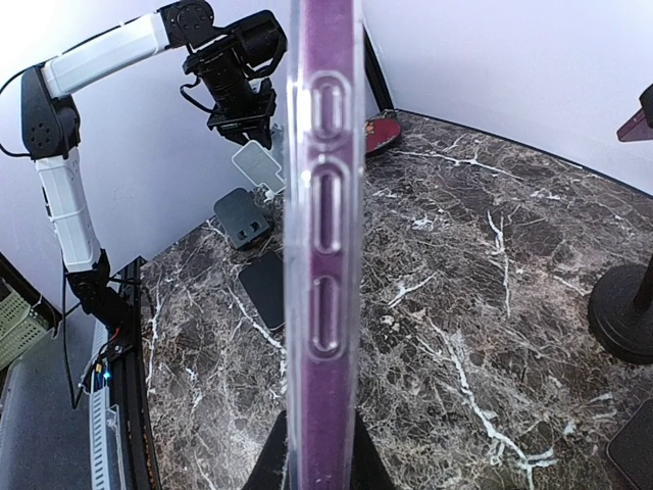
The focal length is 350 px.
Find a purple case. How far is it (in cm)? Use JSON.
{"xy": [322, 229], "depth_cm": 4.9}
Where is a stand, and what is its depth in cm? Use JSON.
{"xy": [619, 311], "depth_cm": 24.0}
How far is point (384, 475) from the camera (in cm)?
6.1
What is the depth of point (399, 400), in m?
0.302
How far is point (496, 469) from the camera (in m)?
0.218
